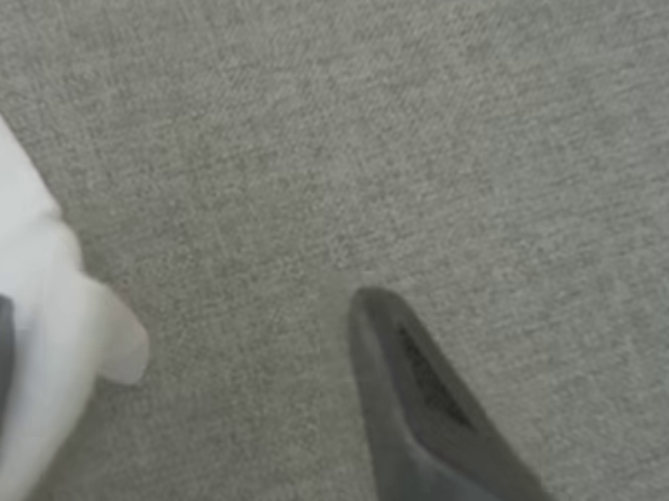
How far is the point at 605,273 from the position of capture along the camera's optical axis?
0.13 metres

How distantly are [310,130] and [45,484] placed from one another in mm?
66

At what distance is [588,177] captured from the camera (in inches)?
5.33

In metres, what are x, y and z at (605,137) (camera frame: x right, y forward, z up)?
(0.041, 0.138, 0.017)

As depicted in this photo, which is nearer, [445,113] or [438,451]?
[438,451]

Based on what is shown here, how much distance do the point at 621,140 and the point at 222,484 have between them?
0.08m

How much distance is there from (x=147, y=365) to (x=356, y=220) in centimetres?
3.8

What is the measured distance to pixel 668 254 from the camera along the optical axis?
13.3cm

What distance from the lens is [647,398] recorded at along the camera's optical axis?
127mm

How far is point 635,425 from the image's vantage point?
0.13 meters

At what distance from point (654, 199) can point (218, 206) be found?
0.07 metres

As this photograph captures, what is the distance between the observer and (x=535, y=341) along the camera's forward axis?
0.417 feet

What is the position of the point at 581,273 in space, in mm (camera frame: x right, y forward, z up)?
(36, 131, -4)

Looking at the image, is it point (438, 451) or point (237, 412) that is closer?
point (438, 451)

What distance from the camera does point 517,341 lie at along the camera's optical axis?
127 millimetres

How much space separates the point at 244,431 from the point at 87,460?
0.02m

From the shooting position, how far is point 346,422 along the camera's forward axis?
0.12 m

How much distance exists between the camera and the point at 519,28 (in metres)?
0.14

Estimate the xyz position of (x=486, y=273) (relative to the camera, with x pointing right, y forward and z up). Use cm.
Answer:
(2.2, 12.9, -0.3)
